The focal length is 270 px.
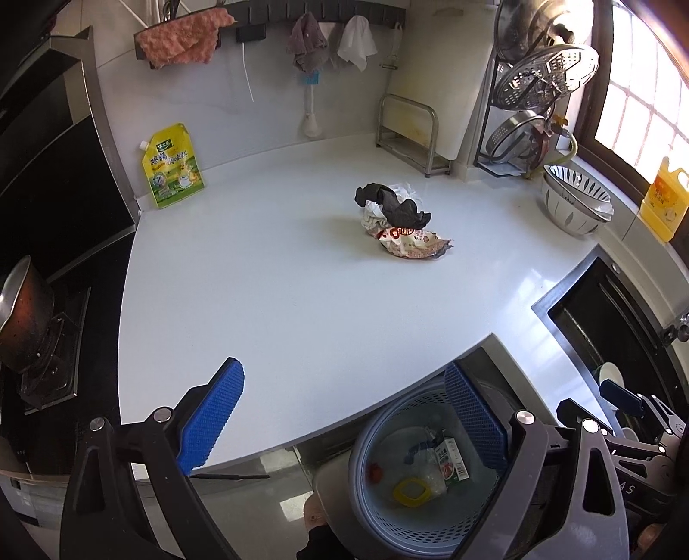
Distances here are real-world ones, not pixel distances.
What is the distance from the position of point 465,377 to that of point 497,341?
255 millimetres

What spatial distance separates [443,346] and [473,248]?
0.202 m

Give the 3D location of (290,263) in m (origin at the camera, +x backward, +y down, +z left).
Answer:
(-0.375, -0.035, 0.078)

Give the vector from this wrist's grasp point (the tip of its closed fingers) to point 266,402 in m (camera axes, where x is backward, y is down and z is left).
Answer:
(-0.118, 0.085, 0.081)

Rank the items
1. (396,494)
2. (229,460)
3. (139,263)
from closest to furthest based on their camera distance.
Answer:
1. (229,460)
2. (139,263)
3. (396,494)

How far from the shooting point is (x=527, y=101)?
368 mm

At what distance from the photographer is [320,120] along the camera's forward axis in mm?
570

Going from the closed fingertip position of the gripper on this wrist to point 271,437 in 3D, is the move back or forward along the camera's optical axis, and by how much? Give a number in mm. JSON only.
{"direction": "forward", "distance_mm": 95}

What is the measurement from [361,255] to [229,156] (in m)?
0.428

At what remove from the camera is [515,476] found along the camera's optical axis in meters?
0.043

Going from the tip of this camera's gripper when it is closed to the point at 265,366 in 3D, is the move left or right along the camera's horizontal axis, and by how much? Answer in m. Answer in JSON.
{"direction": "left", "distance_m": 0.088}

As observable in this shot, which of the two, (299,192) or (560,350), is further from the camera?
(299,192)

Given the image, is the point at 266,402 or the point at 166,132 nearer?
the point at 266,402

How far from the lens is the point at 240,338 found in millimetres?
296

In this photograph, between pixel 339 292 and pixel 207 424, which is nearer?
pixel 207 424

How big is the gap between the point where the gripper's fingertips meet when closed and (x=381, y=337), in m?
0.178

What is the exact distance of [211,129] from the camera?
1.523 feet

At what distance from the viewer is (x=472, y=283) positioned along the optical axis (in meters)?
0.356

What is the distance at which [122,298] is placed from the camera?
328 mm

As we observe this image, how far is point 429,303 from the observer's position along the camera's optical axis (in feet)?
1.090

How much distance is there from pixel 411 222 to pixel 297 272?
0.588ft

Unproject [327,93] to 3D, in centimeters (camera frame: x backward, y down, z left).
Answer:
(-51.8, -47.8, 4.3)

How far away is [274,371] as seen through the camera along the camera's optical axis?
0.893 ft

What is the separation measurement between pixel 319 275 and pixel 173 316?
0.717 ft

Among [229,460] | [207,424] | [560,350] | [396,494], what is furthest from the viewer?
[396,494]

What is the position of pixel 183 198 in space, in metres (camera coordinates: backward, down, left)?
(-0.509, -0.211, 0.378)

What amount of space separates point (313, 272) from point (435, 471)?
47.5 cm
